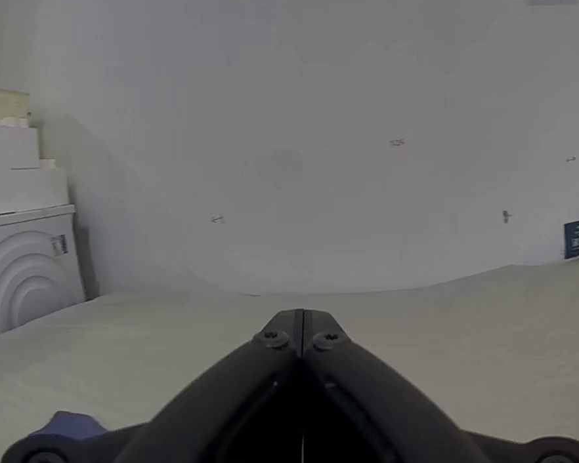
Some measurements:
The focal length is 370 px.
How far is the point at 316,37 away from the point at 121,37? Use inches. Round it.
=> Around 32 inches.
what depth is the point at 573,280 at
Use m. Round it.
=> Around 0.84 meters.
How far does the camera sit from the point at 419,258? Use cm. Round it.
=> Around 117 centimeters.
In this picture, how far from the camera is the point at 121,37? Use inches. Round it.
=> Around 50 inches.
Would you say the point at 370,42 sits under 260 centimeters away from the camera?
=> Yes.
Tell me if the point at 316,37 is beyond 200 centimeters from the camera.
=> No.
